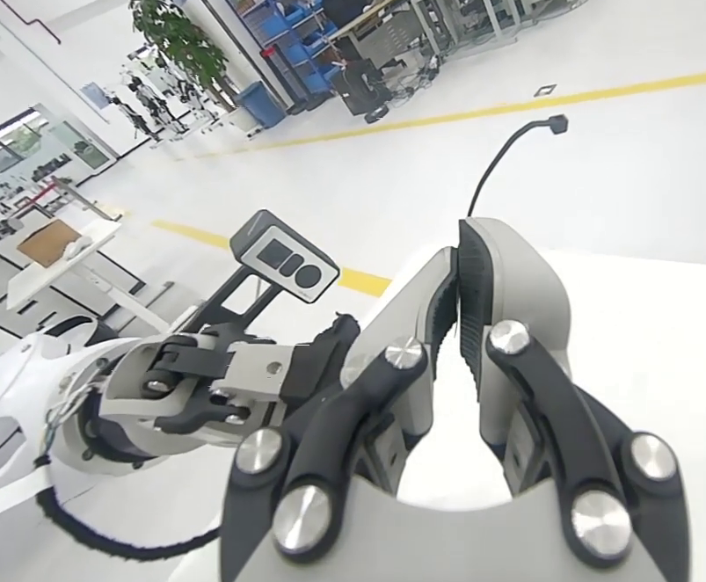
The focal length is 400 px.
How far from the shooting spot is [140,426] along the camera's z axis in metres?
0.224

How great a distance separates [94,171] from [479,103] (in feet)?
18.962

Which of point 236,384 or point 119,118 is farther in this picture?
point 119,118

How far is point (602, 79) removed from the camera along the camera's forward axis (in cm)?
183.5

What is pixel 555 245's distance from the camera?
53.11 inches

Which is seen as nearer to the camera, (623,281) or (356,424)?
(356,424)

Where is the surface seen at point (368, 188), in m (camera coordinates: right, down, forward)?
(0.128, -0.680, 2.574)

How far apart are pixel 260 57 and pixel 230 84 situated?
25.34 inches

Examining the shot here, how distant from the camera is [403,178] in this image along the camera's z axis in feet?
7.959

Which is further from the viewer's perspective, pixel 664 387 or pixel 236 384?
pixel 664 387

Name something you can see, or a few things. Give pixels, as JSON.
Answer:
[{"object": "thin black zip tie", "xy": [495, 167]}]

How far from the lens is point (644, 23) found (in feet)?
6.370

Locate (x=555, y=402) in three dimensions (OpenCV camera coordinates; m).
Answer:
(0.038, 0.021, 0.069)

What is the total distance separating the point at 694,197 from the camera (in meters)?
1.083

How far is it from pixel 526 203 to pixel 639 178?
476 millimetres

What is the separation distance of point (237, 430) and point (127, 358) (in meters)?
0.066

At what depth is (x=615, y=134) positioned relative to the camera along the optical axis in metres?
1.507

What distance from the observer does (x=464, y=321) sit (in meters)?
0.110
